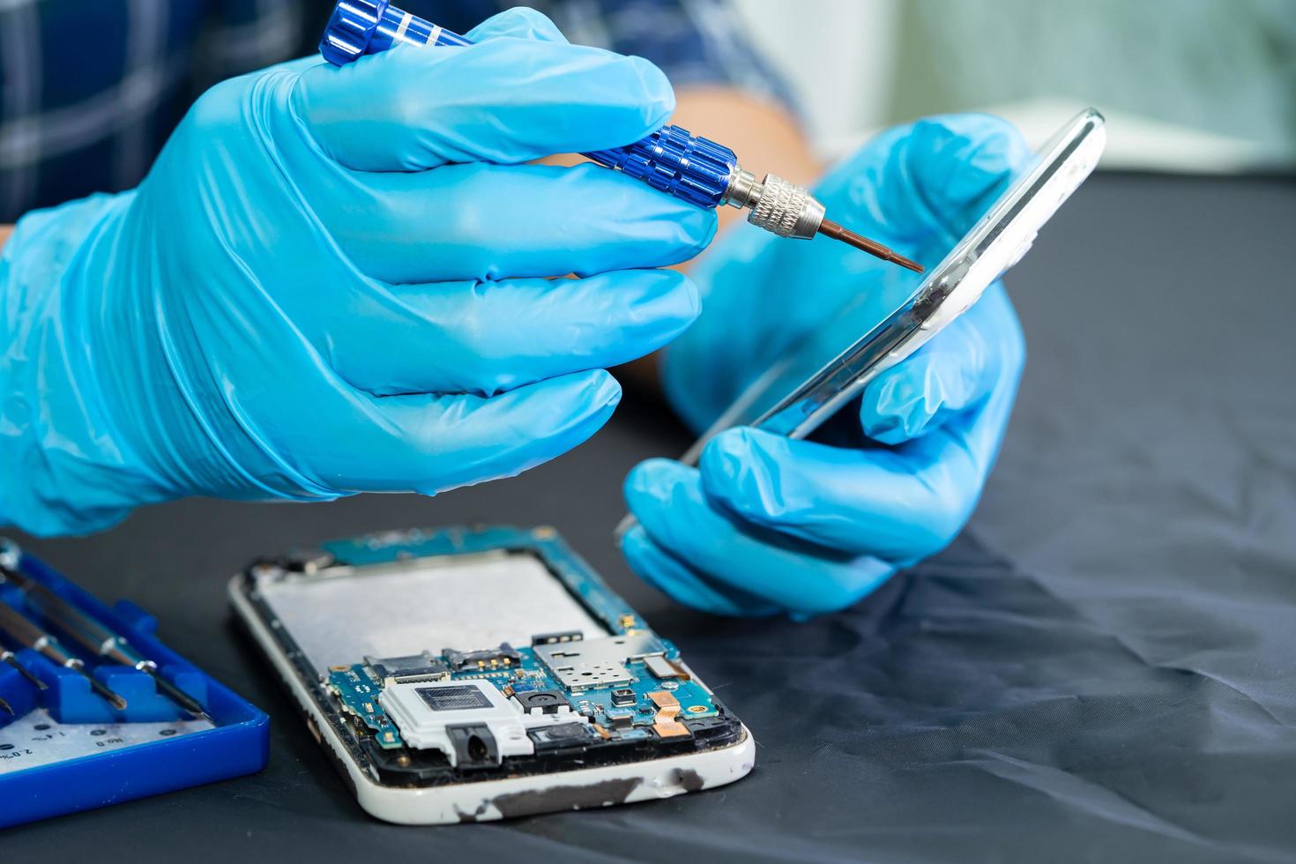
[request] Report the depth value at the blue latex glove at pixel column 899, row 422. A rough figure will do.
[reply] Close to 44 cm.
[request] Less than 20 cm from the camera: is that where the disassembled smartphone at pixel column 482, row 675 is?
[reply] Nope.
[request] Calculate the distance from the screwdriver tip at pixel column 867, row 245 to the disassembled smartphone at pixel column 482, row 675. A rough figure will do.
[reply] Just about 12 cm.
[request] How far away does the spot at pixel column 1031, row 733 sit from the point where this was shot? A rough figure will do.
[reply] Maybe 41 cm.
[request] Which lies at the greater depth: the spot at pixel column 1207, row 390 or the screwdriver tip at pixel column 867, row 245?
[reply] Looks like the spot at pixel column 1207, row 390.
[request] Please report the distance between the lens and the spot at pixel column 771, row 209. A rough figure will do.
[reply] 41 cm, roughly.
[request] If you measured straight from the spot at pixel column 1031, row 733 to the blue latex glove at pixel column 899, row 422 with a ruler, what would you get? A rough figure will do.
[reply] About 8 cm.
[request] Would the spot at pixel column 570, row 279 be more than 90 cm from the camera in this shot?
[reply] Nope.
